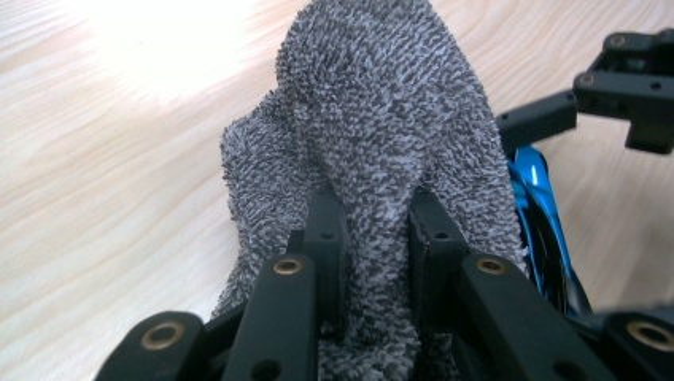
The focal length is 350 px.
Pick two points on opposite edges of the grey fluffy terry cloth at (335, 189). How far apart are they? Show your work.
Physical size ≈ 7.6 cm
Edge pixels: (231, 189), (511, 189)
Size in pixels = 511 − 231 = 280 px
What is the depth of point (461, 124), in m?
0.089
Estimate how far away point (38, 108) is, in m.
0.173
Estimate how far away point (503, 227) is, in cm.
8.4
